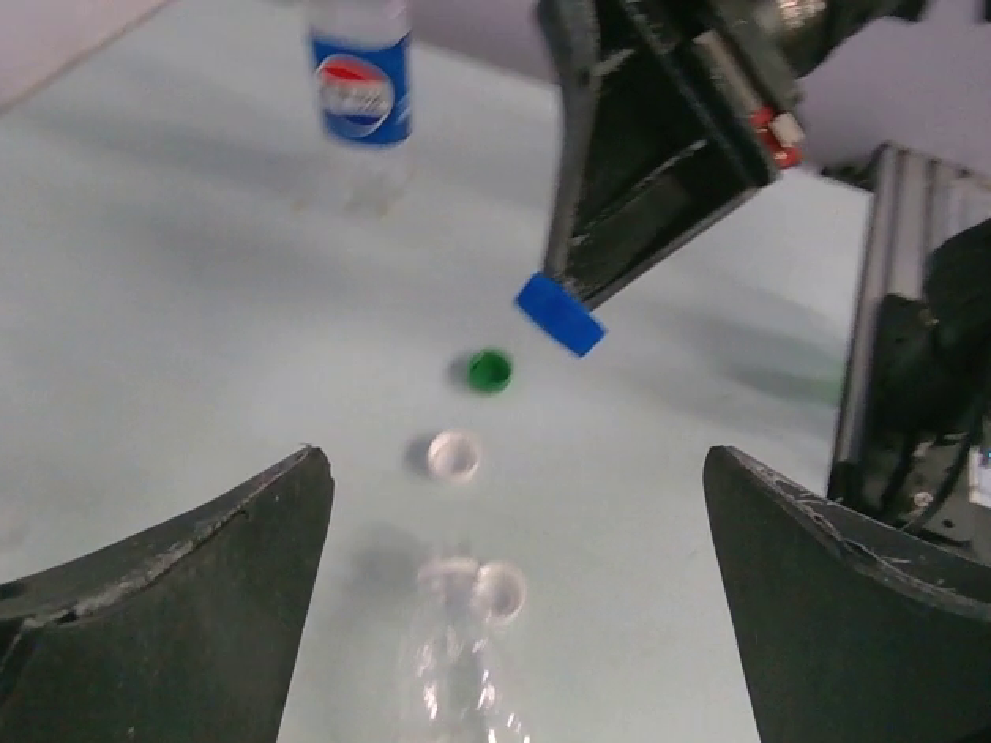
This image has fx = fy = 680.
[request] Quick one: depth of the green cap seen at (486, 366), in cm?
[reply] It's 45.7 cm away.
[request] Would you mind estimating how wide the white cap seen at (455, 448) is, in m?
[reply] It measures about 0.033 m.
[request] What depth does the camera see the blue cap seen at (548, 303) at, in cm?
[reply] About 21.6 cm from the camera.
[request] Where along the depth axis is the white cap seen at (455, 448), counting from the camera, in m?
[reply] 0.421 m, roughly.
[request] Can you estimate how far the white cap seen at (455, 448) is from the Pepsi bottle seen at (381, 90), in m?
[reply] Roughly 0.240 m.
